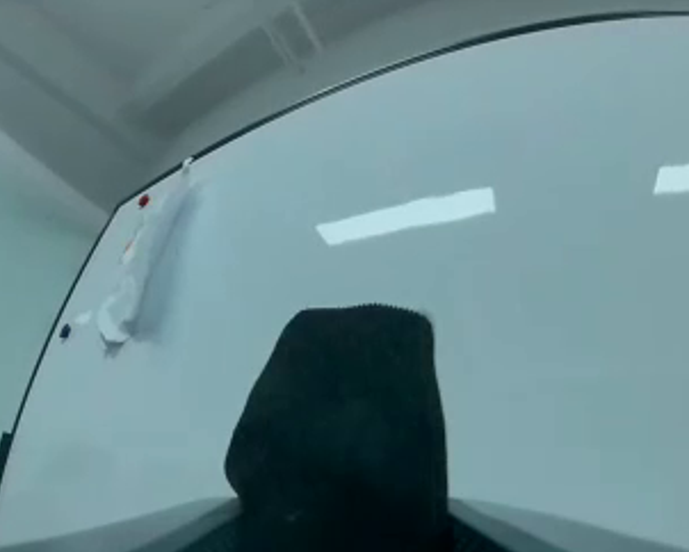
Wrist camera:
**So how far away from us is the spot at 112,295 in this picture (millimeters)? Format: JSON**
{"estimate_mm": 455}

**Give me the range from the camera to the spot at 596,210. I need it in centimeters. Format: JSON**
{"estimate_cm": 19.6}

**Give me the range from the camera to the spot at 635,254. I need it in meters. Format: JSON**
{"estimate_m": 0.168}

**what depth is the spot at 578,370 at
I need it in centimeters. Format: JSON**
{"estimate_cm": 15.1}

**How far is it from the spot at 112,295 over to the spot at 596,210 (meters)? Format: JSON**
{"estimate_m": 0.573}

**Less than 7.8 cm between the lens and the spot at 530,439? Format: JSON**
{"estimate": false}

